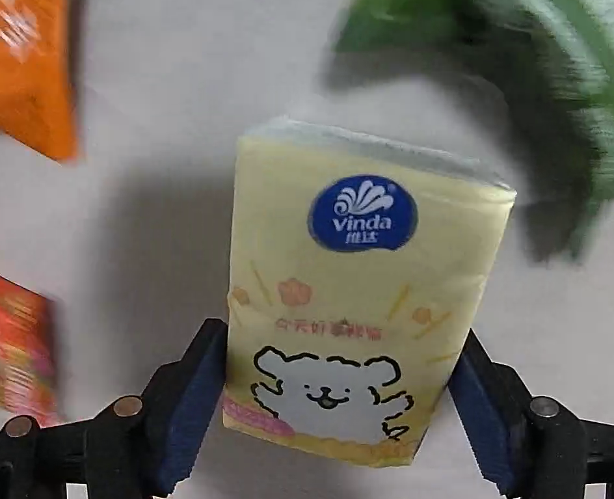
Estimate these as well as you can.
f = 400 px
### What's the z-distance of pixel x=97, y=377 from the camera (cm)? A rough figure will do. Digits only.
17

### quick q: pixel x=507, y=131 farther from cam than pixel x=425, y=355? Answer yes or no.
yes

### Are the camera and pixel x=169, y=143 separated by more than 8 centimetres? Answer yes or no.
yes

